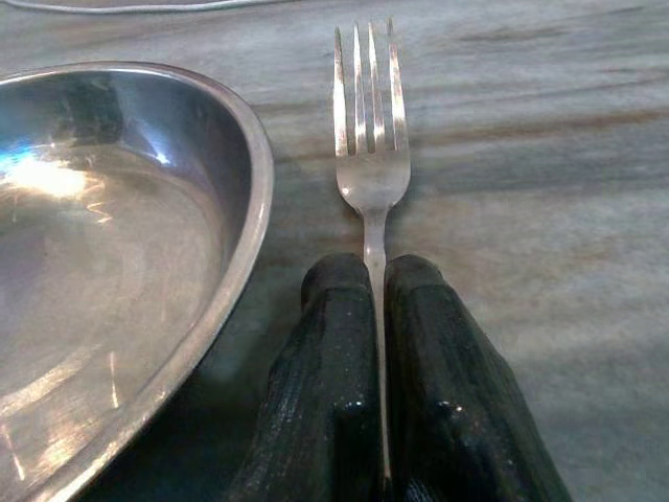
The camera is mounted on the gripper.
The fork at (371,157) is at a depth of 5.4 inches.
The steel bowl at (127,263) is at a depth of 4.8 inches.
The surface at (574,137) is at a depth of 5.5 inches.
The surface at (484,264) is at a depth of 4.2 inches.
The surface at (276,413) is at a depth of 2.3 inches.
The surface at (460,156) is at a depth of 5.4 inches.
